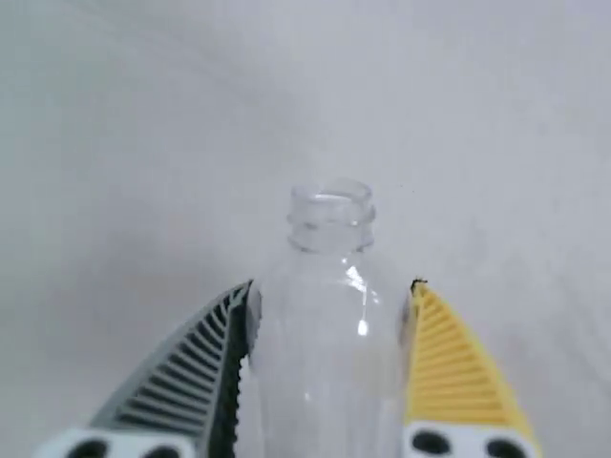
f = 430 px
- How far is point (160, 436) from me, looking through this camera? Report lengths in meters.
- 0.079 m
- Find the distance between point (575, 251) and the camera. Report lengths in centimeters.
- 19.5 cm
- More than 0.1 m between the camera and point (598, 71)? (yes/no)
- yes
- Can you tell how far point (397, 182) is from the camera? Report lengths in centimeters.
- 20.0 cm
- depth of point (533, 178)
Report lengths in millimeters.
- 194 mm
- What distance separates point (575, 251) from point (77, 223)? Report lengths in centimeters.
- 23.6 cm
